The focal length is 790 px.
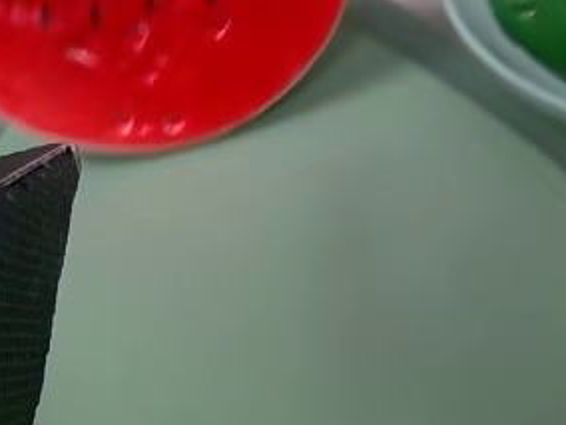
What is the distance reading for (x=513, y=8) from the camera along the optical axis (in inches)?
9.12

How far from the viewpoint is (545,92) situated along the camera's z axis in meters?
0.22

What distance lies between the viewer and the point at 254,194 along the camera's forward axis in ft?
0.84

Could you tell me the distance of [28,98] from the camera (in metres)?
0.25

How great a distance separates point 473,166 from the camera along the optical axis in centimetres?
23.9

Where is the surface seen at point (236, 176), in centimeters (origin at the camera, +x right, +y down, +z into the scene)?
(-1.6, -1.2, 26.2)

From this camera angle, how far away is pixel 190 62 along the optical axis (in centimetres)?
24.6

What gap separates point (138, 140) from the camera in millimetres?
261

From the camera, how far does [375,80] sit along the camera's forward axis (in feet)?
0.89

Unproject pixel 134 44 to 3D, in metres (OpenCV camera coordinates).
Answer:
(-0.047, -0.053, 0.242)

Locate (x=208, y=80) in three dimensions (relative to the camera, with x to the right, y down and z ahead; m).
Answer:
(-0.024, -0.042, 0.249)

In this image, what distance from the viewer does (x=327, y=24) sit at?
0.24 metres
